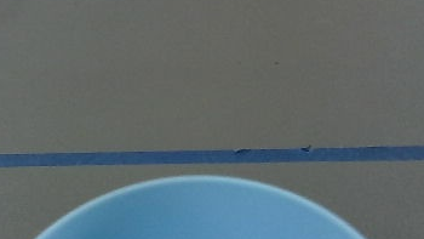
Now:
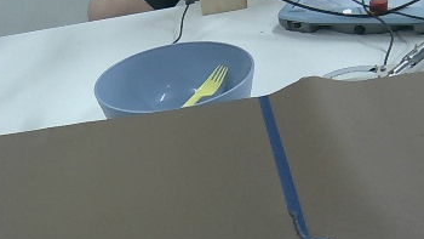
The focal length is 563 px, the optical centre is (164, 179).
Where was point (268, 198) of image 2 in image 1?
out of view
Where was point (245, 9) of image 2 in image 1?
out of view
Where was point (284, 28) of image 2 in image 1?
out of view
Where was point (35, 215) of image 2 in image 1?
out of view
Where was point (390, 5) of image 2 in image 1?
out of view
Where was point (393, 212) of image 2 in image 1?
out of view
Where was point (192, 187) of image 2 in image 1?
out of view
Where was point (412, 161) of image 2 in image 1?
out of view
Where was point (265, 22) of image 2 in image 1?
out of view
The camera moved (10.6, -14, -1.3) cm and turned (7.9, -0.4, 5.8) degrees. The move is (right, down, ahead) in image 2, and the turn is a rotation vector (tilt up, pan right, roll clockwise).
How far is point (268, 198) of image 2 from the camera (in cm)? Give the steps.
Same point in image 1: out of view, so can't triangulate
Depth by eye ≈ 44.3 cm
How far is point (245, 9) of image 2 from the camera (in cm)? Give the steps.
Same point in image 1: out of view, so can't triangulate
Depth by eye ≈ 110.9 cm
